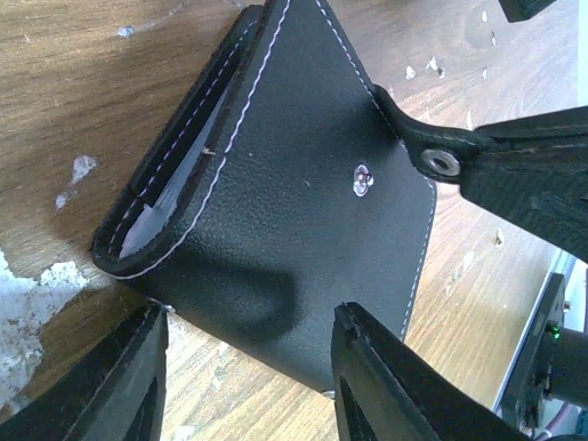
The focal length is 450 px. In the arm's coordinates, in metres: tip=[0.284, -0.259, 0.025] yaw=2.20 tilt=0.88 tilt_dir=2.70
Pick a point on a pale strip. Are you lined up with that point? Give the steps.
Pale strip: at (161, 205)
Spot straight below the gripper: (248, 332)
Gap right in the picture: about -0.014 m
Gap up in the picture: about 0.028 m
Picture right, in the arm's axes = (cos(yaw), sin(yaw)) = (cos(2.20), sin(2.20)) = (-0.589, 0.808)
Picture up, in the arm's axes = (-sin(yaw), cos(yaw)) = (-0.808, -0.589)
Move = gap right * picture right + gap up * picture up = -0.014 * (-0.589, 0.808) + 0.028 * (-0.808, -0.589) = (-0.014, -0.028) m
Target = tip + move = (0.284, -0.259) + (-0.014, -0.028) = (0.270, -0.287) m
Distance to move = sqrt((-0.014)^2 + (-0.028)^2) = 0.031 m
Lined up (within 0.02 m)? 0.031 >= 0.02, so no
